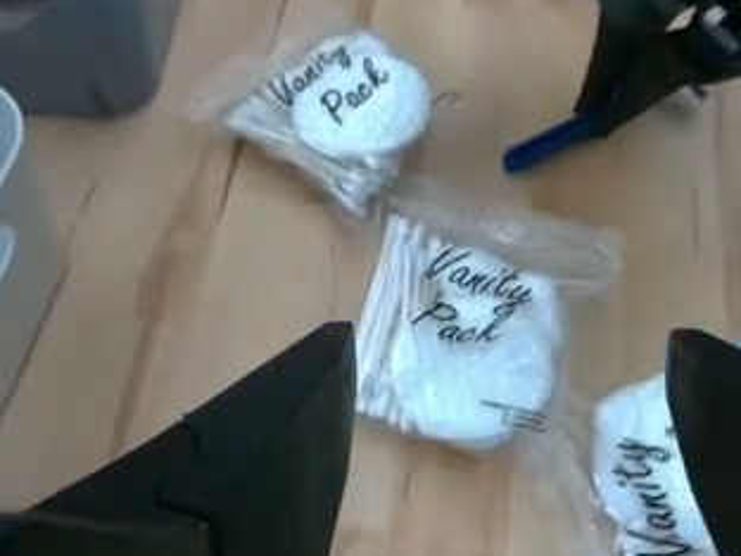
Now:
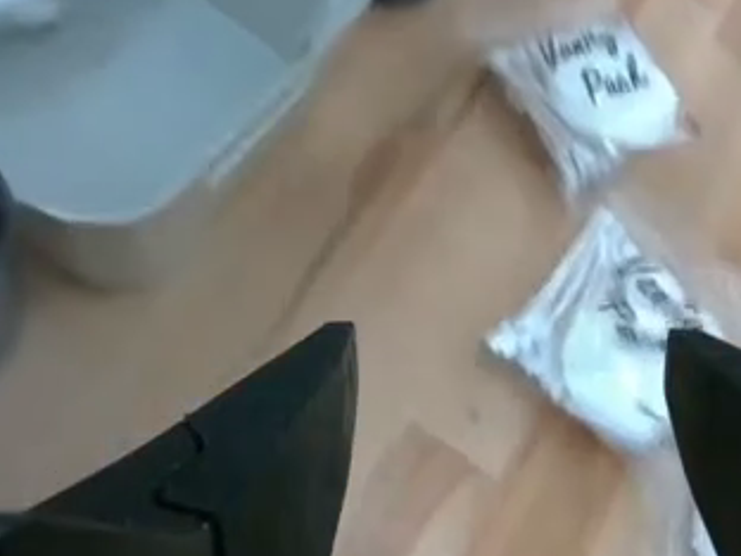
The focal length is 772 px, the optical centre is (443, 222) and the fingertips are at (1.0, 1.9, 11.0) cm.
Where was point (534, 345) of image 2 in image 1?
[366, 385]
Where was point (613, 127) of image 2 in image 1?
[368, 139]
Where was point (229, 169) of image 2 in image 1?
out of view
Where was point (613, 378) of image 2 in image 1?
[450, 386]
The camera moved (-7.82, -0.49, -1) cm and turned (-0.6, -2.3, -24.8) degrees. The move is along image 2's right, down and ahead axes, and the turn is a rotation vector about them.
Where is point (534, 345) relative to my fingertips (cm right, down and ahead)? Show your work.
Match in image 1: (366, 385)
Lens distortion: small
Corrected for the turn = (366, 385) rotated by (0.6, 2.3, 24.8) degrees = (337, 336)
Parallax in x = 337 - 534 = -197 px
Pixels from centre = 337 - 443 = -106 px
Depth = (focal length * move right - pixels from centre * move ahead) / parallax = (772 * (-7.82) - (-106) * (-1)) / (-197) = (-6037.04 - 106) / (-197) = -6143.04 / (-197) = 31.2 cm
Right of the camera = (x - centre x) * depth / focal length = (534 - 443) * 31.2 / 772 = 3.7 cm
Down from the camera = (y - centre y) * depth / focal length = (345 - 222) * 31.2 / 772 = 5.0 cm
From the fingertips = (right, down, depth) - fingertips = (3.7, 5.0, 31.2) - (1.0, 1.9, 11.0) = (2.7, 3.1, 20.2) cm
If I closed now, would that point be between the fingertips? no
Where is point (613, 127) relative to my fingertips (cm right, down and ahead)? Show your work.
Match in image 1: (368, 139)
Lens distortion: small
Corrected for the turn = (368, 139) rotated by (0.6, 2.3, 24.8) degrees = (442, 114)
Parallax in x = 442 - 613 = -171 px
Pixels from centre = 442 - 443 = -1 px
Depth = (focal length * move right - pixels from centre * move ahead) / parallax = (772 * (-7.82) - (-1) * (-1)) / (-171) = (-6037.04 - 1) / (-171) = -6038.04 / (-171) = 35.3 cm
Right of the camera = (x - centre x) * depth / focal length = (613 - 443) * 35.3 / 772 = 7.8 cm
Down from the camera = (y - centre y) * depth / focal length = (127 - 222) * 35.3 / 772 = -4.3 cm
From the fingertips = (right, down, depth) - fingertips = (7.8, -4.3, 35.3) - (1.0, 1.9, 11.0) = (6.8, -6.2, 24.3) cm
If I closed now, would that point be between the fingertips? no
